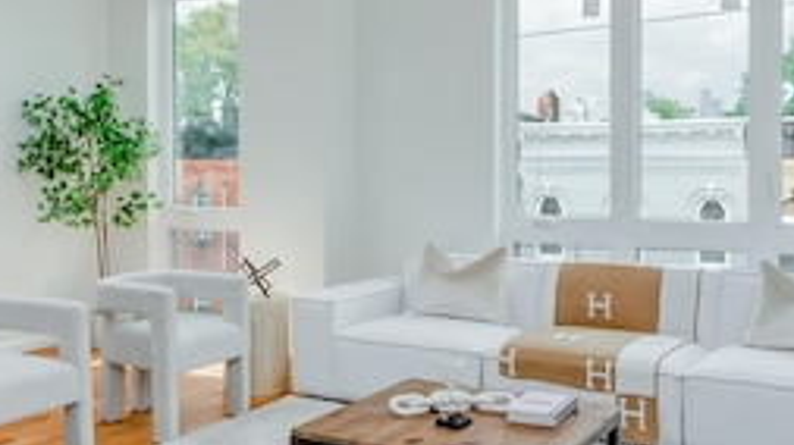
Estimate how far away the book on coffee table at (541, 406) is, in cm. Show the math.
Endpoints: (506, 408), (575, 408)
True span ~ 23.4 cm
Span in the image = 575 - 506 = 69 px
Focal length ~ 1030 px
Distance from the camera = focal length * true span / span in the image = 1030 * 23.4 / 69 = 349.3 cm
